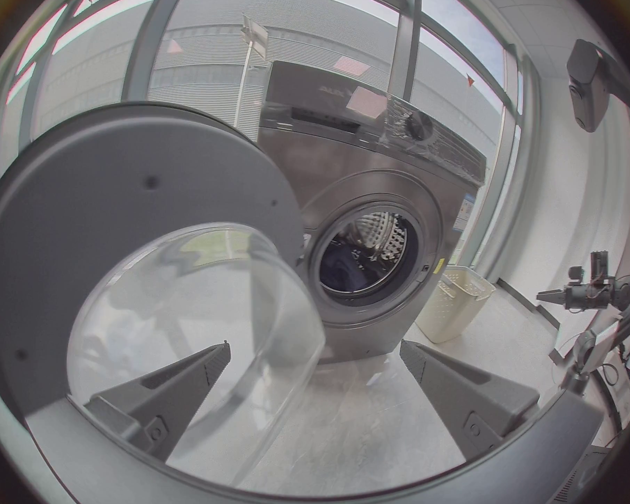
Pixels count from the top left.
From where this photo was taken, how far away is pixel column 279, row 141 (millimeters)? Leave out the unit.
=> 261
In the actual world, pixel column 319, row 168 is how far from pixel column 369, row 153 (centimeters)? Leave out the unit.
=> 9.9
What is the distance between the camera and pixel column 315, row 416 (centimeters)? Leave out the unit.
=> 44.8
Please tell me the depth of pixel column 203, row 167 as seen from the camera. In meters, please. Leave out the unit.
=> 0.099
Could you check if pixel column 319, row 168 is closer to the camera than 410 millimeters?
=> Yes.
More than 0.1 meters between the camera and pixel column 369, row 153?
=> Yes.
